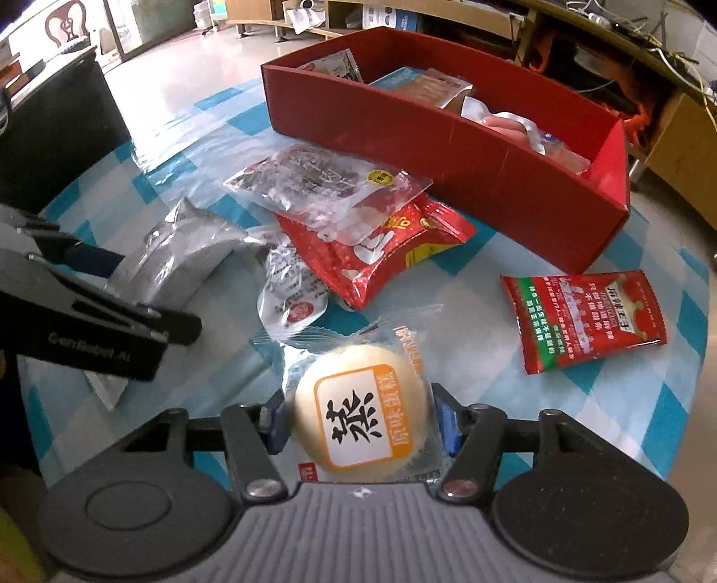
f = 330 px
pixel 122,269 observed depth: 170 mm
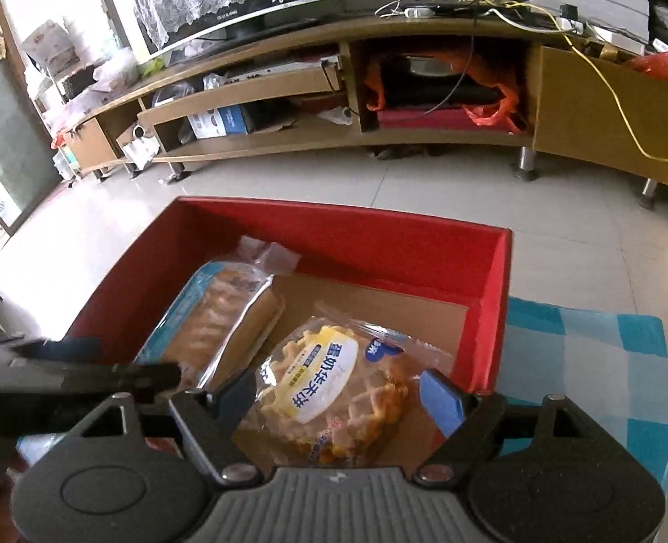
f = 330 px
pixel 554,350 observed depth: 191 mm
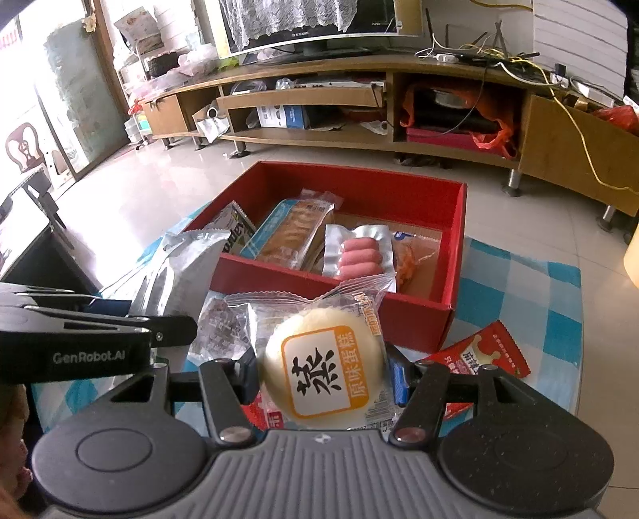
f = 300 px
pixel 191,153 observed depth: 1439 mm
